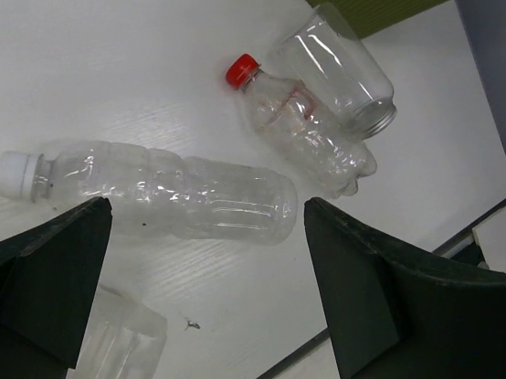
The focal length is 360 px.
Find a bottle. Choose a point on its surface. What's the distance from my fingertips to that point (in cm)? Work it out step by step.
Where the fingertips would meet: at (207, 204), depth ≈ 14.9 cm
Bottle: at (161, 192), depth ≈ 26.8 cm
Ahead = object depth - fingertip depth = 26.8 - 14.9 = 11.9 cm
Right of the fingertips ≈ -4.0 cm
Down from the fingertips ≈ 0.4 cm
Total distance = √(ahead² + right² + down²) = √(11.9² + (-4.0)² + 0.4²) = 12.6 cm
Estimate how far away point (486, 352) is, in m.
0.053
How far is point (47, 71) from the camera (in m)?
0.270
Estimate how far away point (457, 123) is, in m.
0.491
